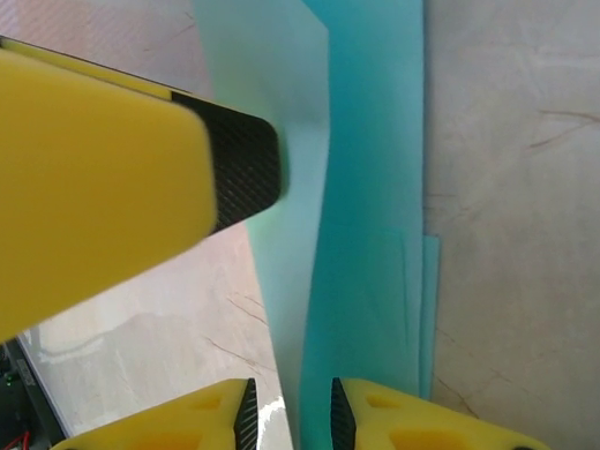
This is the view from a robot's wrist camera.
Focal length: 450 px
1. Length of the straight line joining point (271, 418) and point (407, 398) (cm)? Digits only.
6.1
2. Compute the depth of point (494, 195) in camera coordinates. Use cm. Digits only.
7.4
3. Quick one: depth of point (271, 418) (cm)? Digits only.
12.7
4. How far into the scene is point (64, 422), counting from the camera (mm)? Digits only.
330
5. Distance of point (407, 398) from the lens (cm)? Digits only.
7.7
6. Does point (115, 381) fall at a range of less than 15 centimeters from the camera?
Nope
